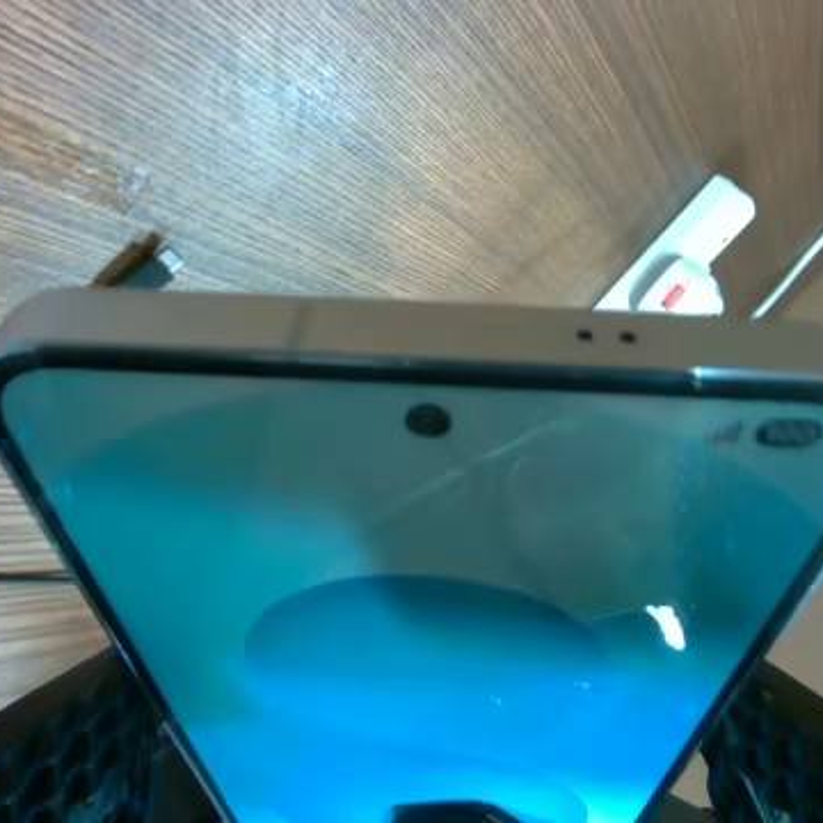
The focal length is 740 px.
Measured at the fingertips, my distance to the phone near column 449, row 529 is 3.9 cm.
